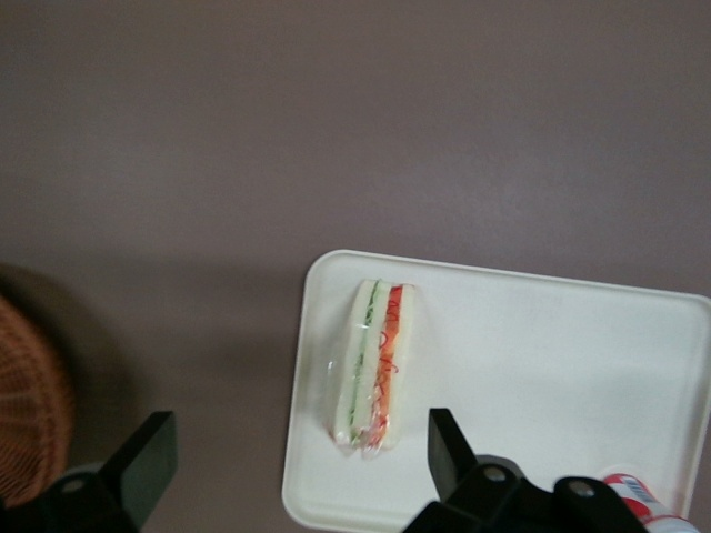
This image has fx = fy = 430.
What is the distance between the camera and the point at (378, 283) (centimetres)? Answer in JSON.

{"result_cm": 39.7}

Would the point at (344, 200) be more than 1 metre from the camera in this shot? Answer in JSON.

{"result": false}

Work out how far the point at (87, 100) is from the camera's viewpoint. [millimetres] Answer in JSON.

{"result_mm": 386}

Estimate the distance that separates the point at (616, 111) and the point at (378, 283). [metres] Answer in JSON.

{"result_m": 0.262}

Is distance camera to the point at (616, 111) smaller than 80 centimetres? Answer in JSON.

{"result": true}

